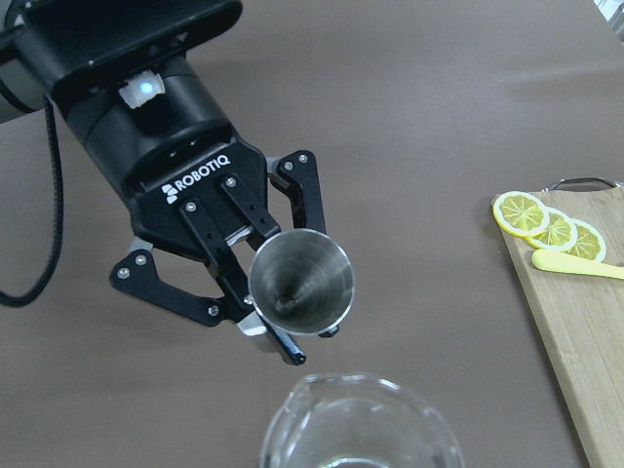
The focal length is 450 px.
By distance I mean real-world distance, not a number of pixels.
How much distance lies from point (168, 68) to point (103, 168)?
51 millimetres

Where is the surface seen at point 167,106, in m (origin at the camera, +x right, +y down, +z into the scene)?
(-0.062, -0.053, 0.191)

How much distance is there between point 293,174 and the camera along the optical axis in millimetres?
223

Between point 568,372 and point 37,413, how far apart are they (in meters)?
0.462

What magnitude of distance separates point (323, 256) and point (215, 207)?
59mm

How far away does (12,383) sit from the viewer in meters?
0.381

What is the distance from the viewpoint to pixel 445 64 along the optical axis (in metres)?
0.635

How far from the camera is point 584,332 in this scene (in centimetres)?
42.8

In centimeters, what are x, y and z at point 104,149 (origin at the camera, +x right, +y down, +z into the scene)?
(-8.9, -3.5, 19.2)

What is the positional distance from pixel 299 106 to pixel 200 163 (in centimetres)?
38.7

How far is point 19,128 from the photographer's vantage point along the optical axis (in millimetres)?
517

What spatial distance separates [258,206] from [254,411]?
0.245 m

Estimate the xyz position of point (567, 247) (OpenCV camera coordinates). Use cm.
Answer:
(26.2, 1.5, 46.3)

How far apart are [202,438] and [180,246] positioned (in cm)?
24.1

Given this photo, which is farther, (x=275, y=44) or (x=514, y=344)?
(x=275, y=44)

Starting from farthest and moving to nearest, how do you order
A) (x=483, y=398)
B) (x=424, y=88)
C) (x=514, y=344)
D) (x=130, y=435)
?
(x=424, y=88) > (x=514, y=344) > (x=483, y=398) > (x=130, y=435)

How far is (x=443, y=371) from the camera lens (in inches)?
16.39

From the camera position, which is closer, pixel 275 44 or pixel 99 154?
pixel 99 154

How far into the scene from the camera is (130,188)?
197 millimetres

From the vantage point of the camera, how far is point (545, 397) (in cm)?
41.2

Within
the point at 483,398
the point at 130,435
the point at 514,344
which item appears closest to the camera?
the point at 130,435

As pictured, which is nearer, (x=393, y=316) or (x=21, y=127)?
(x=393, y=316)

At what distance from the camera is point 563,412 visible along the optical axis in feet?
1.333
